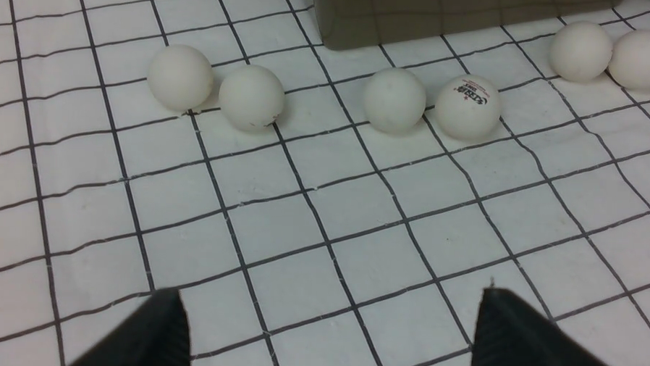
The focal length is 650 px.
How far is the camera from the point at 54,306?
33.3cm

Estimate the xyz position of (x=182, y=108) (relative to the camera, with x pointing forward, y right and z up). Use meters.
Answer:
(0.414, -0.090, 0.047)

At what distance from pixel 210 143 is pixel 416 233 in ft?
0.45

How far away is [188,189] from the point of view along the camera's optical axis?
0.38 m

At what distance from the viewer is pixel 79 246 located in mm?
355

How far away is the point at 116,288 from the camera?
342 mm

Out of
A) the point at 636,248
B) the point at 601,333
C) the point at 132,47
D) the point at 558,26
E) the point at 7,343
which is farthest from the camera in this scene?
the point at 558,26

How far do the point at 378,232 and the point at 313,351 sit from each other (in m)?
0.08

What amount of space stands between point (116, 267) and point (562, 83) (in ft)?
1.06

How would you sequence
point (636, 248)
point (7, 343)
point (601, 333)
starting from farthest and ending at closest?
point (636, 248) > point (601, 333) > point (7, 343)

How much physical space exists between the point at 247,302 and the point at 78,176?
130 mm

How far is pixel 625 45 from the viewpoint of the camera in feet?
1.49

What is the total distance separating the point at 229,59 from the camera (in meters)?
0.45

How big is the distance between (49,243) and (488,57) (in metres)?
0.32

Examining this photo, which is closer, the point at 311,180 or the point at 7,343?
the point at 7,343

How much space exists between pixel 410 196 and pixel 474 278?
0.06 meters

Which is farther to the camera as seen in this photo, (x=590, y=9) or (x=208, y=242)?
(x=590, y=9)

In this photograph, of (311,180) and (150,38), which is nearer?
(311,180)

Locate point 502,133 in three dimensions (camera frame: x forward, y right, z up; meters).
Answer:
(0.431, 0.117, 0.032)

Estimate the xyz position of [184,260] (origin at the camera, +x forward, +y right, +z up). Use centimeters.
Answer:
(35.5, -7.6, -4.2)

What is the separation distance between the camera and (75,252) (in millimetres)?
352

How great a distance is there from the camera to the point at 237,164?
1.304 feet

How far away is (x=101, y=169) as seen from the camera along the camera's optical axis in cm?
38.8
